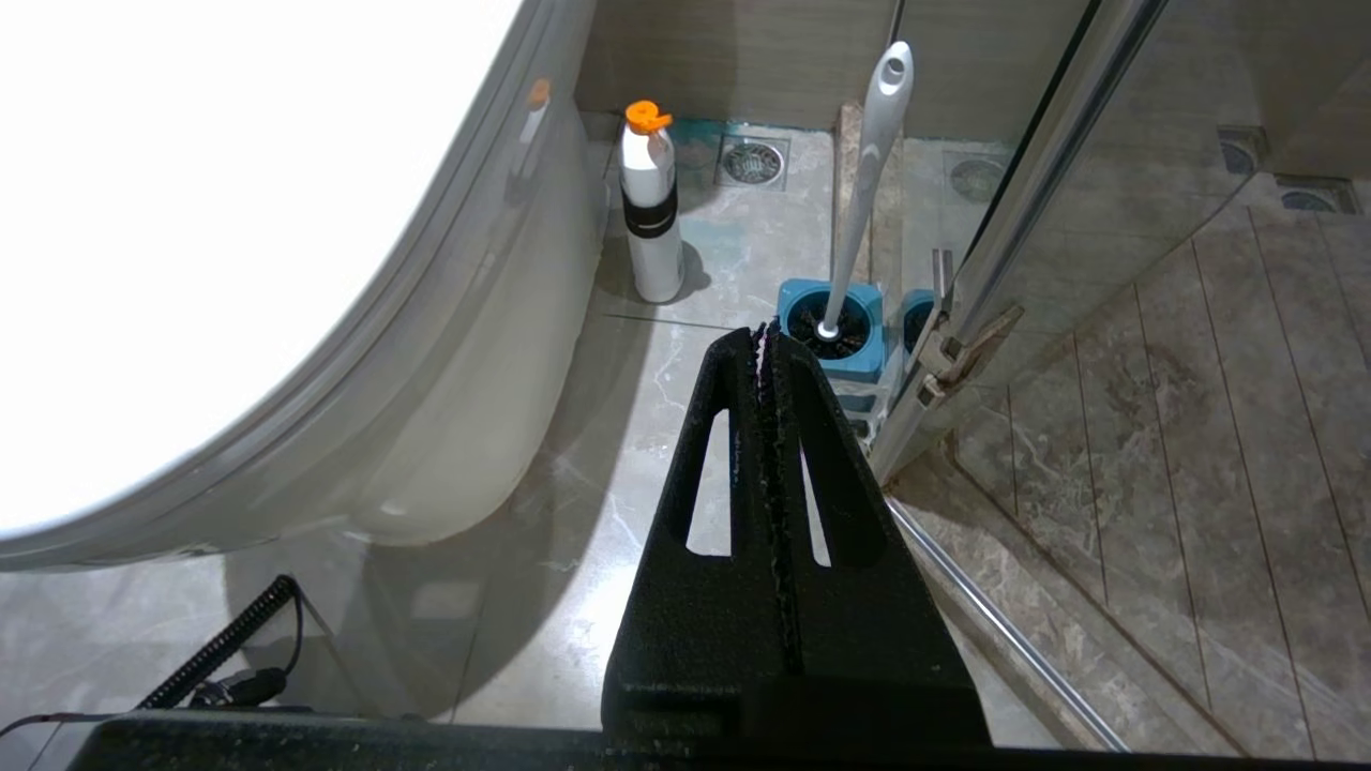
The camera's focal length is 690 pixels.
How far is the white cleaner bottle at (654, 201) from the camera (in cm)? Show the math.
True span ≈ 5.4 cm
Edges: (623, 204), (677, 199)
Span in the image = √((677 − 623)² + (204 − 199)²) = 54 px
Depth = focal length × true span ÷ span in the image = 690 × 5.4 ÷ 54 = 69.0 cm
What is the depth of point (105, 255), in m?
0.376
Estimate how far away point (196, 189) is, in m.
0.395
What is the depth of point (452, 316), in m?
0.444
